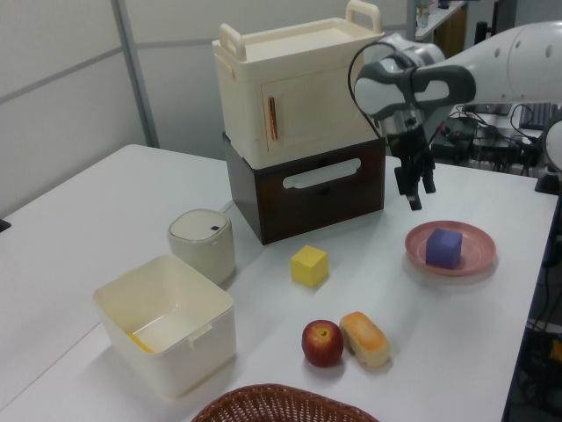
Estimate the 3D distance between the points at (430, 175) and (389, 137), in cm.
14.4
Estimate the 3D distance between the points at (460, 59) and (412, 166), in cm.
32.8
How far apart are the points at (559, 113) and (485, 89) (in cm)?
15.0
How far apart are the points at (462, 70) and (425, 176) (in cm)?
41.3
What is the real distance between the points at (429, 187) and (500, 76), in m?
0.447
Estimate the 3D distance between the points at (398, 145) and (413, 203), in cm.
12.3
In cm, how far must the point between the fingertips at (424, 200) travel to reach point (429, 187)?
4.5
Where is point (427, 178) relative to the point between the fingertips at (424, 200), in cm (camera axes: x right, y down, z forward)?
1.2, -4.8, 2.3
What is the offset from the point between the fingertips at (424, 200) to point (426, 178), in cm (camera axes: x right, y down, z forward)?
1.0, -4.9, 2.4
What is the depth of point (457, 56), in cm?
80.3
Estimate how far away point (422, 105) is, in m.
0.863
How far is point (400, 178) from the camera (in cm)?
107.8
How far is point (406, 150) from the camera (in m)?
1.084
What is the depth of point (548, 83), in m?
0.699
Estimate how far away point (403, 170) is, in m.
1.069
